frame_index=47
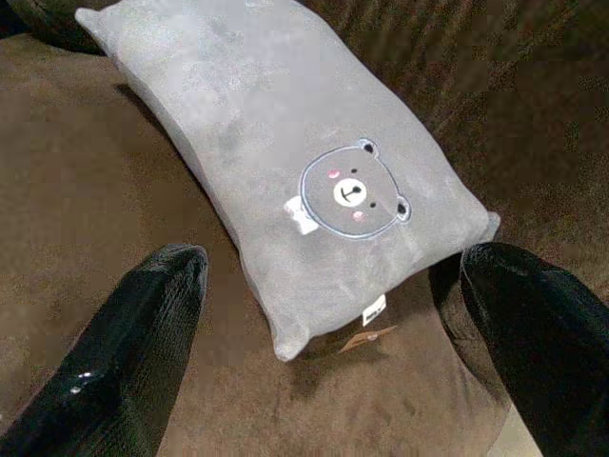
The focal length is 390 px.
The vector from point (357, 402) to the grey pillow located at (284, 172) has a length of 8.0 inches.
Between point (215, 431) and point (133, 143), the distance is 11.8 inches.
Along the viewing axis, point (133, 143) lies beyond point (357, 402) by 3.7 inches.
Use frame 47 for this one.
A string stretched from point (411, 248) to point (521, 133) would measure 8.0 inches.
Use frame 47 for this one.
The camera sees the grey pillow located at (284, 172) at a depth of 10.8 inches.
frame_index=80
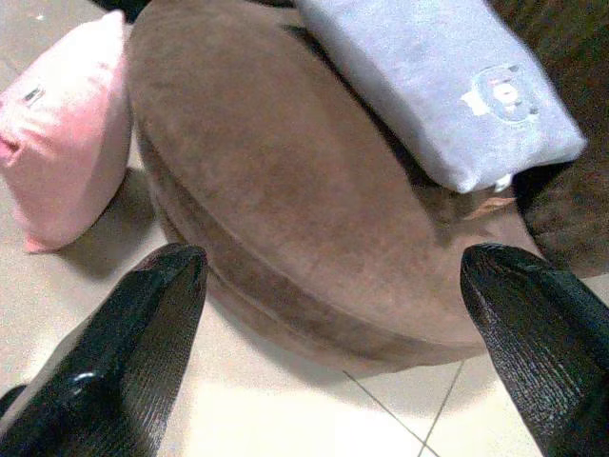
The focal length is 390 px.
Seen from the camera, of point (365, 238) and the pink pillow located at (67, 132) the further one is the pink pillow located at (67, 132).
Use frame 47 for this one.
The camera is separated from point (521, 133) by 15.0 inches.
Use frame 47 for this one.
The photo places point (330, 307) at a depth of 9.7 inches.
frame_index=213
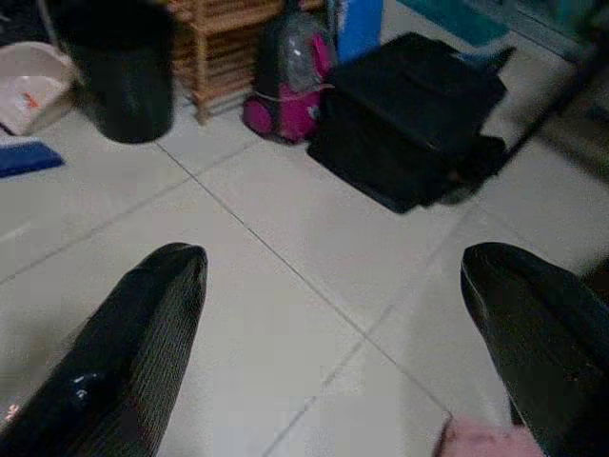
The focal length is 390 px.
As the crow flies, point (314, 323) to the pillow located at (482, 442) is 13.8 inches.
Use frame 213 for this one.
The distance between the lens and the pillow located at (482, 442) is 24.5 inches.
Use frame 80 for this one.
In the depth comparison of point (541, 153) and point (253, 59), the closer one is point (541, 153).
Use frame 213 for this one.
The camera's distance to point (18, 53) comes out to 38.7 inches.
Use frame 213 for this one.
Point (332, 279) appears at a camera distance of 33.7 inches.
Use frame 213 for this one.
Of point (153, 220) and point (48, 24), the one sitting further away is point (48, 24).
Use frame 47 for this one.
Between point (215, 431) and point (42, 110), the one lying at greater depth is point (42, 110).
